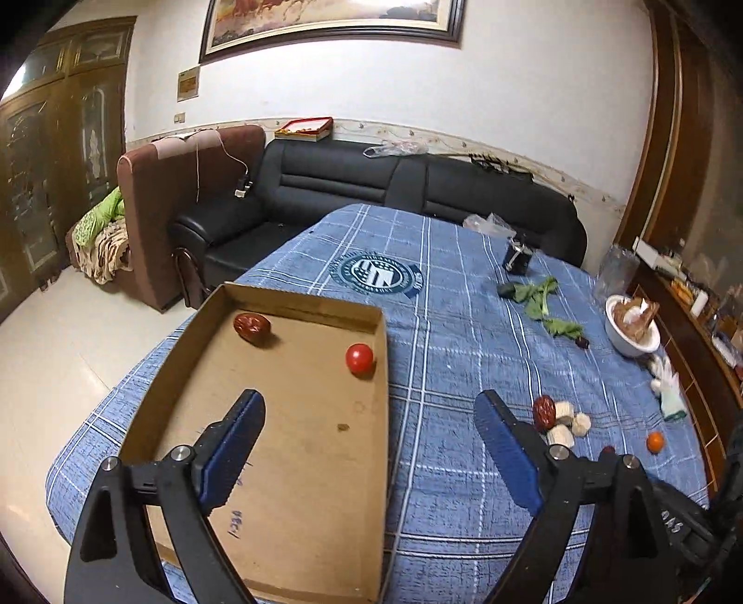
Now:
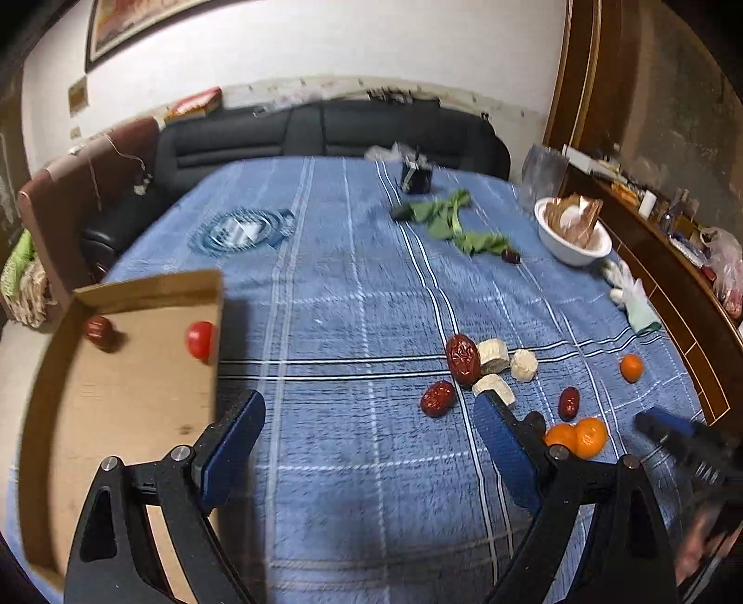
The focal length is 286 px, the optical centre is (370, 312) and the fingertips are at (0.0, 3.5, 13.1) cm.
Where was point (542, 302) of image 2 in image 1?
[599, 381]
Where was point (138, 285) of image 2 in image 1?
[299, 299]
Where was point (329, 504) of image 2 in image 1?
[450, 495]
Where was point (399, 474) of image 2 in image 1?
[496, 481]
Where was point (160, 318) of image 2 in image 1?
[313, 332]
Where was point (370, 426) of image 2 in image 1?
[481, 446]
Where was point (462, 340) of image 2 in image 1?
[547, 399]
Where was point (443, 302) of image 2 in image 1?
[534, 370]
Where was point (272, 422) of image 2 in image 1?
[416, 433]
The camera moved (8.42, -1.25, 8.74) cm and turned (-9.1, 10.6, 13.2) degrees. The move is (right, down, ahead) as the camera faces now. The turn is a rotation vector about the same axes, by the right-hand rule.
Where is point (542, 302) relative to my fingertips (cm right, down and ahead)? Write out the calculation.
Same point in image 1: (599, 381)
Lens distortion: too large to triangulate
Depth by eye ~ 29.8 cm
Right of the camera ~ 20.7 cm
Down from the camera ~ -1.3 cm
Offset = (right, down, depth) - fingertips = (20.7, -1.3, 29.8) - (0.0, 3.5, 13.1) = (20.7, -4.8, 16.7) cm
Between the fingers? no
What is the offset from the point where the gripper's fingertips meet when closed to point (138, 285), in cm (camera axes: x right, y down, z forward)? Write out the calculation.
Same point in image 1: (299, 299)
Lens distortion: too large to triangulate
Depth by eye ~ 21.5 cm
Right of the camera ~ -23.2 cm
Down from the camera ~ -2.7 cm
Offset = (right, down, depth) - fingertips = (-23.2, -2.7, 21.5) - (0.0, 3.5, 13.1) = (-23.2, -6.2, 8.4) cm
Between the fingers? no
